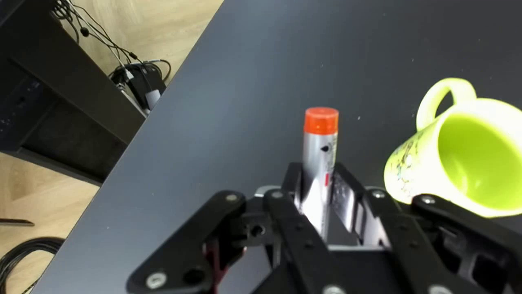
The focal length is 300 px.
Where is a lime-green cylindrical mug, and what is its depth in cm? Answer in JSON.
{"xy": [432, 163], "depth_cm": 20.3}
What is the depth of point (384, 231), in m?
0.096
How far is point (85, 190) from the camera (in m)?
1.139
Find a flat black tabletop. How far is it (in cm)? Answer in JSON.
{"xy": [204, 143], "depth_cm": 31.8}
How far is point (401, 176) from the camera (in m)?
0.259
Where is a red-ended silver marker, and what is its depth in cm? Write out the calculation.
Location: (319, 171)
Endpoints: (303, 171), (332, 174)
Apparent span = √((332 - 303)² + (174 - 171)²) = 29 px
Physical span ≈ 1.5 cm
Depth = focal length · physical span / apparent span = 300 · 1.5 / 29 = 15.5 cm
